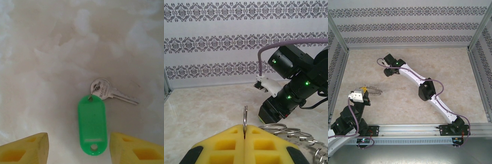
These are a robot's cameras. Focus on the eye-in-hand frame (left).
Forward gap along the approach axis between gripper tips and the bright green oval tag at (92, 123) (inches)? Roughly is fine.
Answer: 1 inch
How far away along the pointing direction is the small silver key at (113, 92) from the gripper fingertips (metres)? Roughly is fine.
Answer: 0.04 metres
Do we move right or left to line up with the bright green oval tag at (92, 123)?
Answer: right
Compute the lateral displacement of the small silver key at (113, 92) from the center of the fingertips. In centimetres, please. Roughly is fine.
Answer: 3 centimetres to the right
